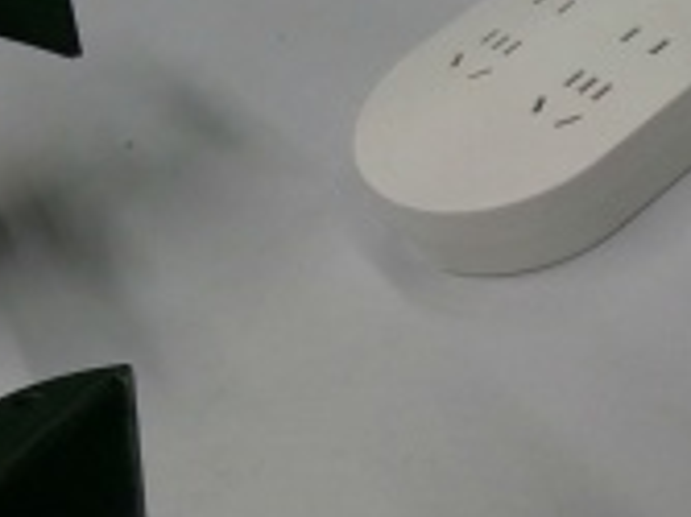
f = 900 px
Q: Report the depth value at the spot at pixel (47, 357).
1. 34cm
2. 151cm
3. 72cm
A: 1. 34cm
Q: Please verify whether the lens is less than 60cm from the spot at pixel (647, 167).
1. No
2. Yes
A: 2. Yes
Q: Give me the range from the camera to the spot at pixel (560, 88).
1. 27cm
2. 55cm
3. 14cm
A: 1. 27cm
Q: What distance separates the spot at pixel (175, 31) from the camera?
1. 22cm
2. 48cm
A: 2. 48cm
